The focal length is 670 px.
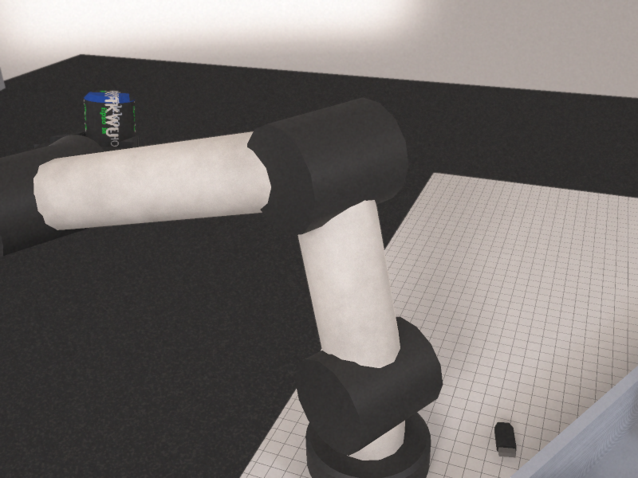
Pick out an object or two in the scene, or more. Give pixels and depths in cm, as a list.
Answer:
- plug (505, 440): 64.2 cm

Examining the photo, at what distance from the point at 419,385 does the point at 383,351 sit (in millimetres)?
46

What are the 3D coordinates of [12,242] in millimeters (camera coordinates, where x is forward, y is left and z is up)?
(604, 275, -3)

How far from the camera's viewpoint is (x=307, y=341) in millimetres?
2264

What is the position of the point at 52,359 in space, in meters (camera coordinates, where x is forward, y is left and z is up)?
(2.214, 0.877, -0.397)

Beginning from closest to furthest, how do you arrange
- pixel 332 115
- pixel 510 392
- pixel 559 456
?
1. pixel 332 115
2. pixel 559 456
3. pixel 510 392

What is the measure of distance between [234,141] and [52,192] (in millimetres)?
180

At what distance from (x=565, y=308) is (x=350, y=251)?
1.438ft

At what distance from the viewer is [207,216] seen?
568 mm

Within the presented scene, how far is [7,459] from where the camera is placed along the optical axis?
1.837m

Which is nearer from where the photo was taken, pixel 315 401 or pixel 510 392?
pixel 315 401

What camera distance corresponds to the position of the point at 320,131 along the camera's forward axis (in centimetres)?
49.3

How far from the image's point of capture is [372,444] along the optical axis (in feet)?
1.914

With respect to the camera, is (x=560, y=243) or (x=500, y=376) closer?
(x=500, y=376)

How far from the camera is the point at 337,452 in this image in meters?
0.600

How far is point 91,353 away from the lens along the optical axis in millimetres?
2238

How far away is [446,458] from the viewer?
2.090ft

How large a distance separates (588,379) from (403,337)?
0.898 ft
